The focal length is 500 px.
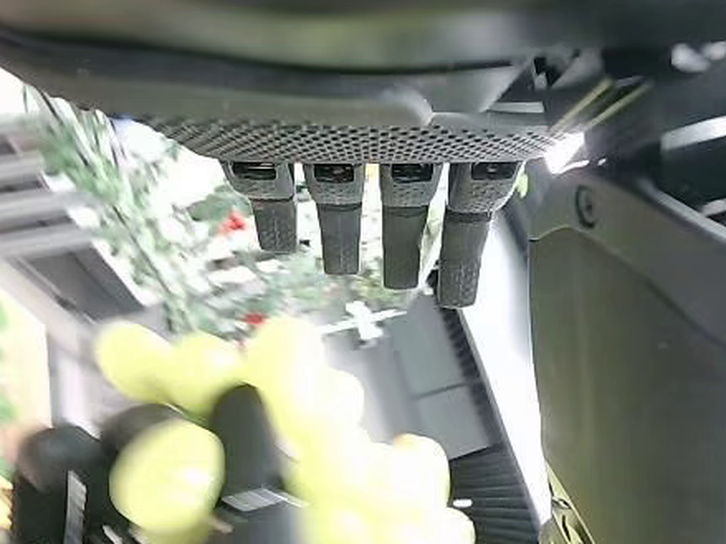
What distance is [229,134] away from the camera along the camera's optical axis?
80 mm

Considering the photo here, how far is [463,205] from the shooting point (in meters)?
0.147

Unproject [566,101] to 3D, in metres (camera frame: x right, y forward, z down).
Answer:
(0.025, 0.062, -0.020)

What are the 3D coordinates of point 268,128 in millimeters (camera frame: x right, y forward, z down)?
(-14, 77, -21)

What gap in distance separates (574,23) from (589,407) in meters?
0.055

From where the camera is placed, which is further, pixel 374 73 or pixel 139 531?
pixel 139 531

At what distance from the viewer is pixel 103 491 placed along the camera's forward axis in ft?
0.416

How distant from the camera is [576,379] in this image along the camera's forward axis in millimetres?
78

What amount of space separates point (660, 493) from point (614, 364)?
2.0 centimetres

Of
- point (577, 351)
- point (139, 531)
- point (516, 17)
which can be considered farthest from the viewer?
point (139, 531)

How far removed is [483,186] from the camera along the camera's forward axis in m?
0.136

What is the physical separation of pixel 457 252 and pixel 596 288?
8.9cm

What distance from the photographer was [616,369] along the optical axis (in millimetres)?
69

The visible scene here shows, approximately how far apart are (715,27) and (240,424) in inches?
4.53

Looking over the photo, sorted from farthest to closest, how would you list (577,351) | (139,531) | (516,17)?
(139,531), (577,351), (516,17)

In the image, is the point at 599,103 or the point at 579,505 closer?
the point at 599,103

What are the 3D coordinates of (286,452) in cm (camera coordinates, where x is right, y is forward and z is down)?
(-1.9, 12.6, 4.6)

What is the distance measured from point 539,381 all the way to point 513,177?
0.060 meters

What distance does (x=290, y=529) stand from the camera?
0.105 meters

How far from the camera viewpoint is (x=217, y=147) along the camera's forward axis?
8.7 cm

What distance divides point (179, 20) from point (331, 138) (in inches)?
1.36

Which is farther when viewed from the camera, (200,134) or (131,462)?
(131,462)

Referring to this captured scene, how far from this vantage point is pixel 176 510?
103mm
